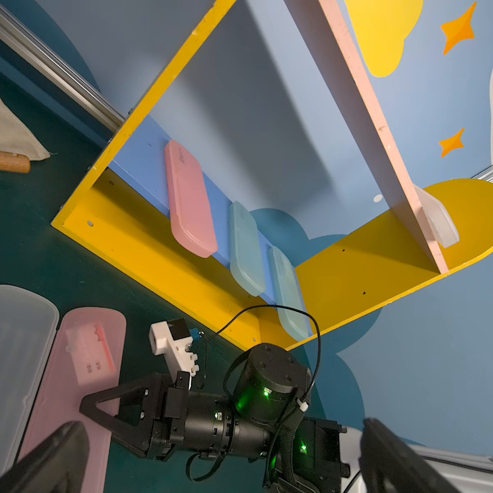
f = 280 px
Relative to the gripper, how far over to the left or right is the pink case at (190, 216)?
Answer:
left by 0.047 metres
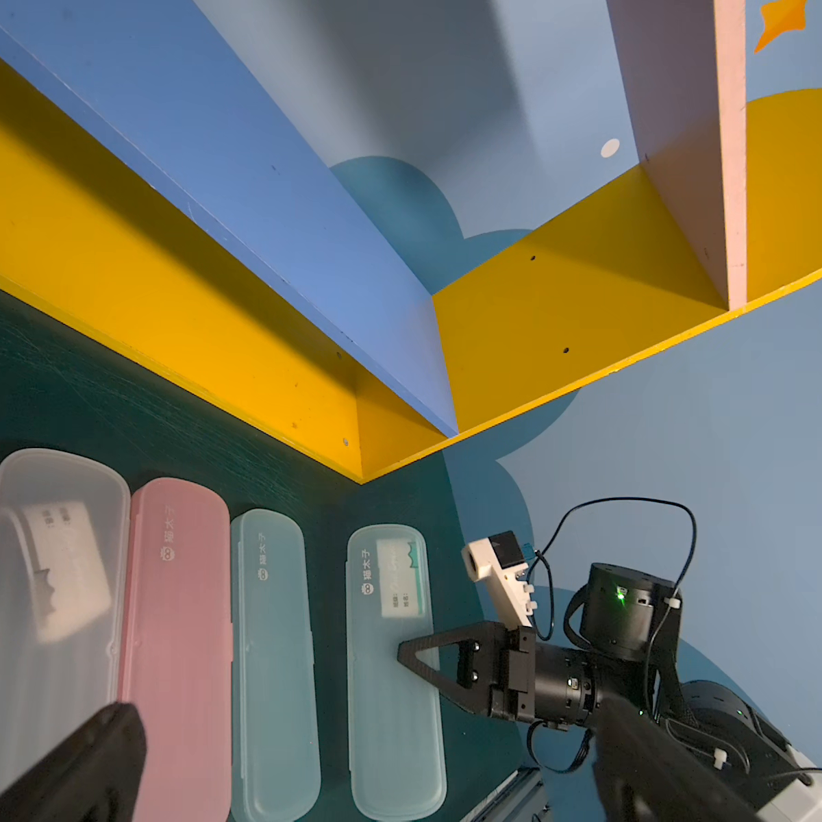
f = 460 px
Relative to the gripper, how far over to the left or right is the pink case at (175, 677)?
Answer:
left by 0.124 metres
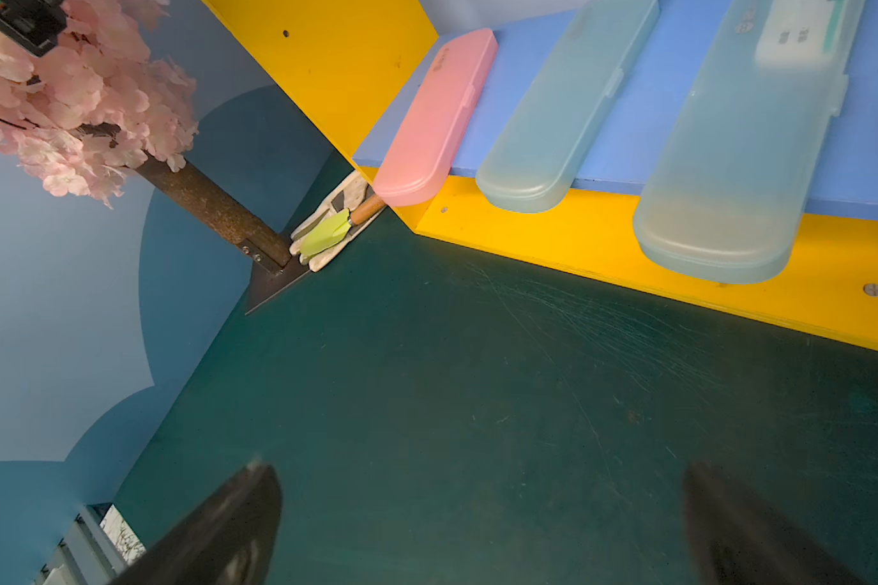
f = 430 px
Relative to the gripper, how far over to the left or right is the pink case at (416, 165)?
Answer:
left by 0.052 metres
